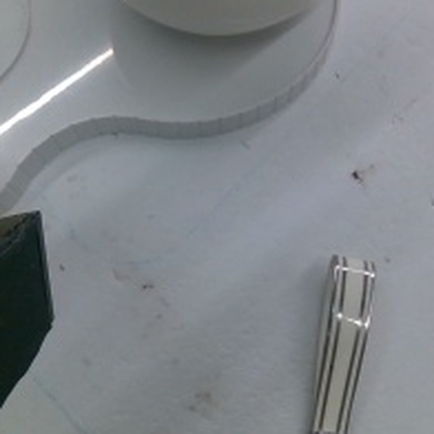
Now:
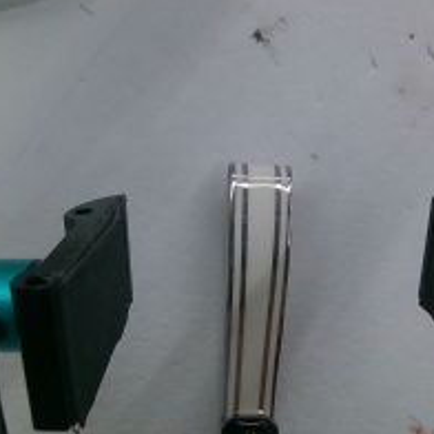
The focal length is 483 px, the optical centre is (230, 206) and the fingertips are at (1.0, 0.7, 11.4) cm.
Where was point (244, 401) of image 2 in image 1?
[327, 423]
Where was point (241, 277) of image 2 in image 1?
[336, 330]
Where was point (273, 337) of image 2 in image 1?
[352, 379]
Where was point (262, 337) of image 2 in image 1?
[344, 377]
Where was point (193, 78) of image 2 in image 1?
[310, 197]
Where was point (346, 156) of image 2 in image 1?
[409, 262]
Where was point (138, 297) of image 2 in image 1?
[258, 338]
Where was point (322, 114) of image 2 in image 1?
[394, 232]
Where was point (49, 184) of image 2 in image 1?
[208, 253]
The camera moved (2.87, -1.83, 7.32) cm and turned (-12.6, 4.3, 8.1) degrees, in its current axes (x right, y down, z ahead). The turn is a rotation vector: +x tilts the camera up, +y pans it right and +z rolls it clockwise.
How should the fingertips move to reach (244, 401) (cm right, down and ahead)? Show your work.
Match in image 1: (327, 423)
Lens distortion: small
Without the rotation = (327, 423) rotated by (12.6, -4.3, -8.1) degrees = (305, 292)
Parallax in y = 292 - 401 = -109 px
Pixels from centre = 292 - 206 = 86 px
Depth = (focal length · move down - pixels from centre · move ahead) / parallax = (483 · (-1.83) - 86 · 7.32) / (-109) = (-883.89 - 629.52) / (-109) = -1513.41 / (-109) = 13.9 cm
Right of the camera = (x - centre x) · depth / focal length = (244 - 230) · 13.9 / 483 = 0.4 cm
Down from the camera = (y - centre y) · depth / focal length = (401 - 206) · 13.9 / 483 = 5.6 cm
Offset = (right, down, depth) - fingertips = (0.4, 5.6, 13.9) - (1.0, 0.7, 11.4) = (-0.6, 4.9, 2.5) cm
Would the fingertips close on that exact spot? no
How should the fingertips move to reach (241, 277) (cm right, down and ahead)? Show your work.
Match in image 1: (336, 330)
Lens distortion: small
Without the rotation = (336, 330) rotated by (12.6, -4.3, -8.1) degrees = (304, 208)
Parallax in y = 208 - 277 = -69 px
Pixels from centre = 208 - 206 = 2 px
Depth = (focal length · move down - pixels from centre · move ahead) / parallax = (483 · (-1.83) - 2 · 7.32) / (-69) = (-883.89 - 14.64) / (-69) = -898.53 / (-69) = 13.0 cm
Right of the camera = (x - centre x) · depth / focal length = (241 - 230) · 13.0 / 483 = 0.3 cm
Down from the camera = (y - centre y) · depth / focal length = (277 - 206) · 13.0 / 483 = 1.9 cm
Offset = (right, down, depth) - fingertips = (0.3, 1.9, 13.0) - (1.0, 0.7, 11.4) = (-0.7, 1.2, 1.6) cm
Would the fingertips close on that exact spot? maybe
